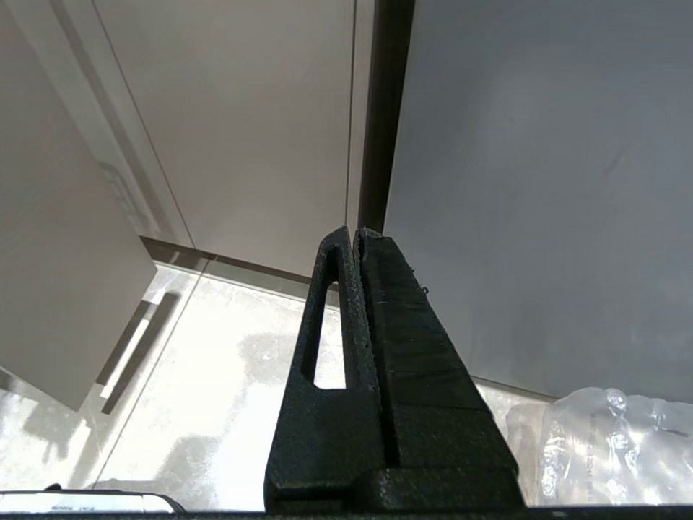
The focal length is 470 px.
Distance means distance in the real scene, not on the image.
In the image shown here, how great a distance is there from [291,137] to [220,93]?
0.105 m

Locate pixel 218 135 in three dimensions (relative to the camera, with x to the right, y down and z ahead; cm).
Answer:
(-18.3, -17.6, 64.6)

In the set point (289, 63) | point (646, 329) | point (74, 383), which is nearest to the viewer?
point (289, 63)

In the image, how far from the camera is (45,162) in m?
0.554

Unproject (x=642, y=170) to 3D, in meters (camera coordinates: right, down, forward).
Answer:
(0.266, -0.081, 0.433)

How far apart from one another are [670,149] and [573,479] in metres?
0.581

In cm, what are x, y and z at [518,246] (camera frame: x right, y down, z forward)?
(20.4, -1.6, 56.6)

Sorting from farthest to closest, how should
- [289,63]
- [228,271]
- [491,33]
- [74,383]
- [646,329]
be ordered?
[228,271] > [74,383] > [646,329] > [289,63] > [491,33]

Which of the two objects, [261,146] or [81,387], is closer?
[261,146]

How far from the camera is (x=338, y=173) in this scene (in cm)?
65.7

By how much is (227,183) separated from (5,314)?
35.5 cm

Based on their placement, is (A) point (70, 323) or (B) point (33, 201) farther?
(A) point (70, 323)

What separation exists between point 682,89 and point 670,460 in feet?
2.023

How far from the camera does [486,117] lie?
1.404 ft

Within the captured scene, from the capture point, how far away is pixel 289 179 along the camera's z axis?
68.9cm

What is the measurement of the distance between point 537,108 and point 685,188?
0.160 meters

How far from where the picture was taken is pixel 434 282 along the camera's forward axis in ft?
2.265

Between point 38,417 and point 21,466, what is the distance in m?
0.088

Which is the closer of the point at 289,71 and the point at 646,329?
the point at 289,71

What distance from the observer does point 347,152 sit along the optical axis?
0.620 metres

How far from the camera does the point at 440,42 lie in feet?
1.242

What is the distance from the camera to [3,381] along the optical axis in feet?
2.914

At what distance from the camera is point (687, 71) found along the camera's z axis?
0.351 m
